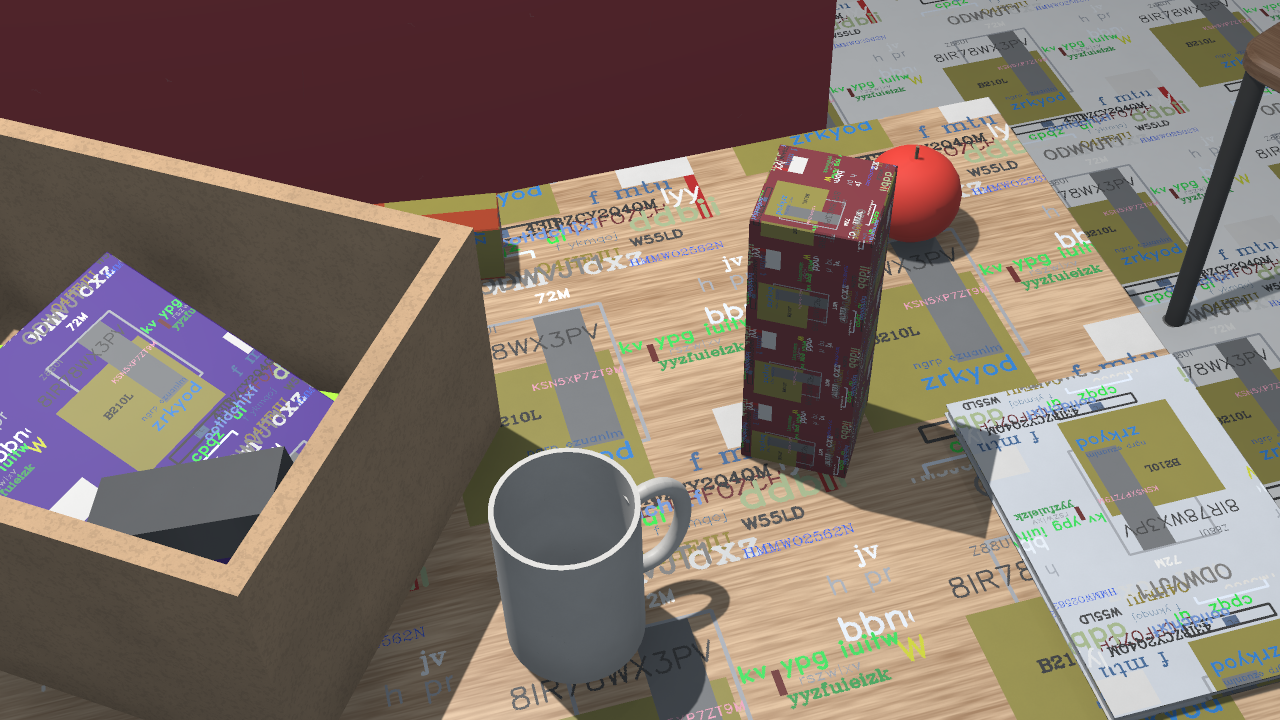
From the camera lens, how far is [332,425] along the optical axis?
0.752m

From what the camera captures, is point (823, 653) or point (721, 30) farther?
point (721, 30)

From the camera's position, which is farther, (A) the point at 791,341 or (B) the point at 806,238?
(A) the point at 791,341

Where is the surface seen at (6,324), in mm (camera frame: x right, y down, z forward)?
(-436, -24, 1042)

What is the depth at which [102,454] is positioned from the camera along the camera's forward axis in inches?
33.49

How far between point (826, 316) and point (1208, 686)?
288 mm

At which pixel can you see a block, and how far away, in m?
[193,501], 0.785 m

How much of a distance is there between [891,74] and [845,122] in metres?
0.155

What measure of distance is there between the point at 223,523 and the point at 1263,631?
56.9 centimetres

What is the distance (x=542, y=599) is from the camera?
2.575ft

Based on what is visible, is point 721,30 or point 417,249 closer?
point 417,249

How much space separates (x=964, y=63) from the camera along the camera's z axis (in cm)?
257.5

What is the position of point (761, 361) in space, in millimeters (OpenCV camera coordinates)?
(71, 1, 882)

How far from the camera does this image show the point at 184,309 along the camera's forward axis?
2.971 ft

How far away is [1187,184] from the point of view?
235.0 cm

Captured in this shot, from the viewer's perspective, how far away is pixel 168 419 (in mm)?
867

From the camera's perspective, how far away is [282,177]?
149.2 centimetres

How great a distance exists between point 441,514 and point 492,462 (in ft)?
0.192
